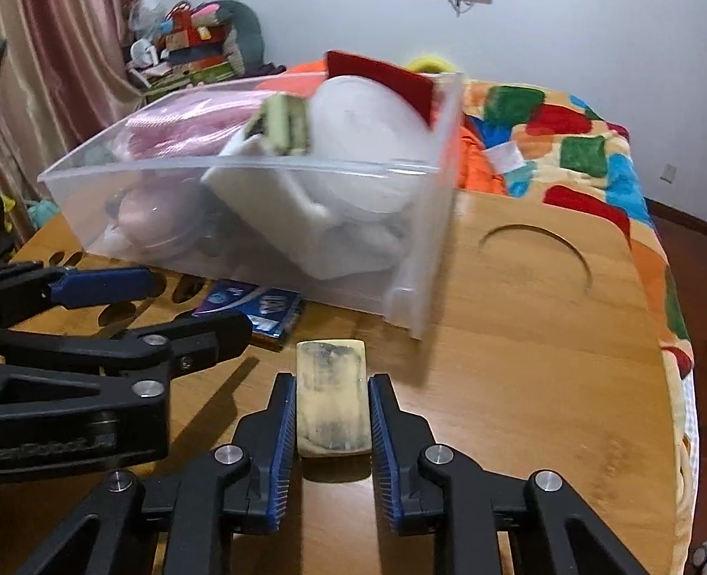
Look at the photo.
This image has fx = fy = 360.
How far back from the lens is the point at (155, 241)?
7.1 in
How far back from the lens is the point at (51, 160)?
49.8 in
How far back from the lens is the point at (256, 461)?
2.9 in
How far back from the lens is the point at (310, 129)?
5.1 in
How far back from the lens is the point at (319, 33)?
58.5 in
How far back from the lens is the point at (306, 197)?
4.8 in
